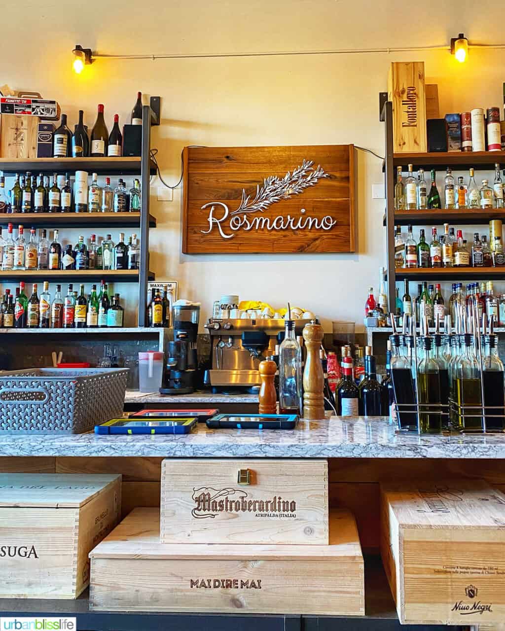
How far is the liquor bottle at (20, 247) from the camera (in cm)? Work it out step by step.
Opposite edges: (20, 225), (18, 269)
True size ≈ 32.4 cm
Size in pixels = √((20 − 18)² + (269 − 225)²) = 44 px
Focal length ≈ 500 px
Distance = focal length × true size / size in pixels = 500 × 32.4 / 44 = 368.2 cm
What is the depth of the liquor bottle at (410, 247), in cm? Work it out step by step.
Opposite edges: (411, 225), (411, 268)
True size ≈ 28.9 cm
Size in pixels = 268 − 225 = 43 px
Distance = focal length × true size / size in pixels = 500 × 28.9 / 43 = 336.0 cm
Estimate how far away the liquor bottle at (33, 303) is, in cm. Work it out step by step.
Opposite edges: (34, 283), (32, 328)
True size ≈ 32.0 cm
Size in pixels = √((34 − 32)² + (328 − 283)²) = 45 px
Distance = focal length × true size / size in pixels = 500 × 32.0 / 45 = 355.6 cm
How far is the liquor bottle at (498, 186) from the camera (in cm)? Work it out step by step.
Opposite edges: (498, 163), (498, 208)
True size ≈ 31.3 cm
Size in pixels = 208 − 163 = 45 px
Distance = focal length × true size / size in pixels = 500 × 31.3 / 45 = 347.8 cm
